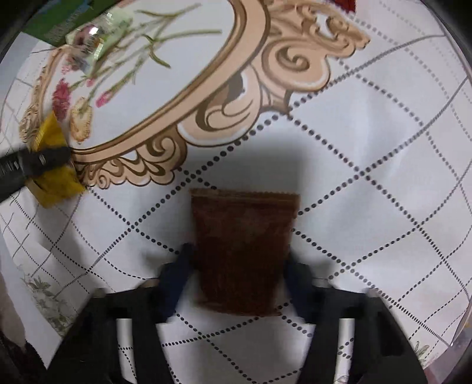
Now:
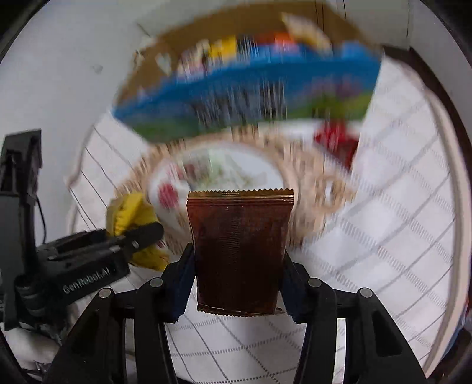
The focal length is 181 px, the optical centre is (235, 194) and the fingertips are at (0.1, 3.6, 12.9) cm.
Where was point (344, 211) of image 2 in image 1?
[357, 63]
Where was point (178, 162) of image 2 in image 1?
[70, 44]
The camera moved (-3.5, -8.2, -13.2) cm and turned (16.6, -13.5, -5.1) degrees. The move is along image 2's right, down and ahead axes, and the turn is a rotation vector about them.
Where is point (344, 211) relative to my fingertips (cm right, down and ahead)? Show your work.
Same point in image 1: (357, 63)
Lens distortion: too large to triangulate
Depth by eye ≈ 19.8 cm
Right of the camera ≈ 13.8 cm
Down from the camera ≈ 2.1 cm
From the fingertips = (right, down, depth) − fingertips = (13.8, 2.1, 19.8) − (0.1, 3.6, 12.9) = (13.7, -1.5, 6.9) cm
Between the fingers? no
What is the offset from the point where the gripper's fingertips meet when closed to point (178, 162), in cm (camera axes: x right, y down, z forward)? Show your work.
Same point in image 1: (70, 44)
Lens distortion: too large to triangulate
Depth by eye ≈ 28.7 cm
Right of the camera ≈ -9.5 cm
Down from the camera ≈ -5.4 cm
From the fingertips = (right, down, depth) − fingertips = (-9.5, -5.4, 28.7) − (0.1, 3.6, 12.9) = (-9.6, -9.0, 15.8) cm
Between the fingers? no
